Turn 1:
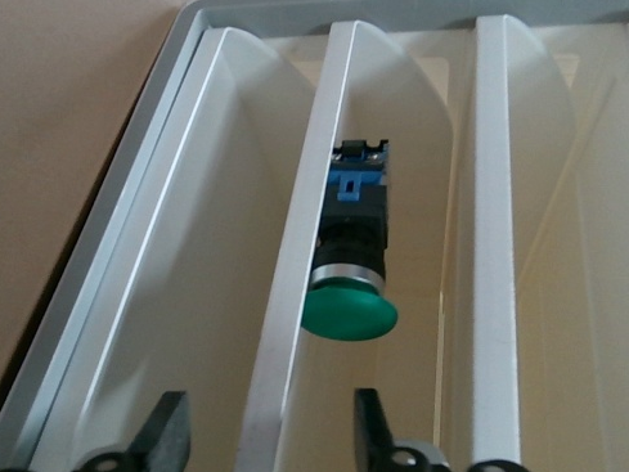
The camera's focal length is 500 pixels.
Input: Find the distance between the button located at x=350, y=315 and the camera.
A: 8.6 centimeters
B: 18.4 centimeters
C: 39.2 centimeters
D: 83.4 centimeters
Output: B
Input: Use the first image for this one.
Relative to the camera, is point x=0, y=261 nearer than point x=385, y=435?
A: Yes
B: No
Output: B
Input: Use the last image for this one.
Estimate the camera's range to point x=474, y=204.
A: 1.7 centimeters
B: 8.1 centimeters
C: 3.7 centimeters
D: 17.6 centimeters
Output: D
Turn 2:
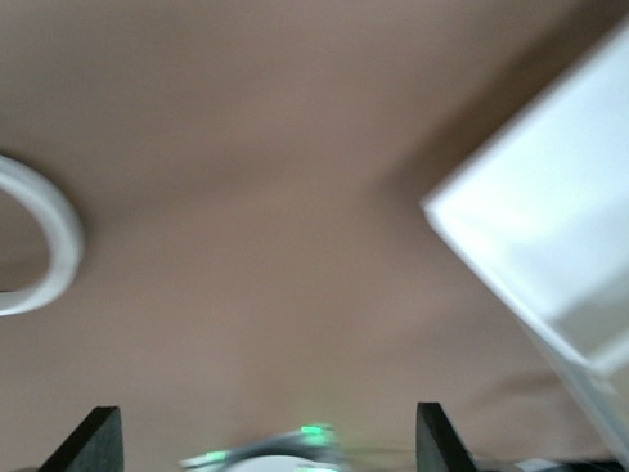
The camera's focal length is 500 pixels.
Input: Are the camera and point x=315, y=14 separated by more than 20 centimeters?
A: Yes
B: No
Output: A
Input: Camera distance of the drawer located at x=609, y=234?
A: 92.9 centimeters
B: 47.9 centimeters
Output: B
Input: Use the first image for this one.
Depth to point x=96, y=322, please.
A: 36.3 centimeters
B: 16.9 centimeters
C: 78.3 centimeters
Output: B
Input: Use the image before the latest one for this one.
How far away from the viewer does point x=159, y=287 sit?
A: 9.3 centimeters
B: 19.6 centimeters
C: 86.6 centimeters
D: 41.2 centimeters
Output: B
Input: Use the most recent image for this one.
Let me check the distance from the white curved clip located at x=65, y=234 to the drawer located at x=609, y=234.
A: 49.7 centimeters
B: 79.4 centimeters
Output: A
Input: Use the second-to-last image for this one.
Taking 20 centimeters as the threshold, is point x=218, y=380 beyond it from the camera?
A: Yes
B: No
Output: A
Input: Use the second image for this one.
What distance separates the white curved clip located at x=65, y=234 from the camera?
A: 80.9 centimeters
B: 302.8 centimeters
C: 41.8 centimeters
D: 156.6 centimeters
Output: C
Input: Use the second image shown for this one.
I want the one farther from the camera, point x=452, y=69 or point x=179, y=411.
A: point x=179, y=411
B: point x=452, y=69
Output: A
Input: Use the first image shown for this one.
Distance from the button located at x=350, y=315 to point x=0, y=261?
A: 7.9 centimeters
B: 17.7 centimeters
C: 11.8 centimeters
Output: C
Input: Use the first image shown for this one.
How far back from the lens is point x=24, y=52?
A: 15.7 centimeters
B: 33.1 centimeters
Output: A
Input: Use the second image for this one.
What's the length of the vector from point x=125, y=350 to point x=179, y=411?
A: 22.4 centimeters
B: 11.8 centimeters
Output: B
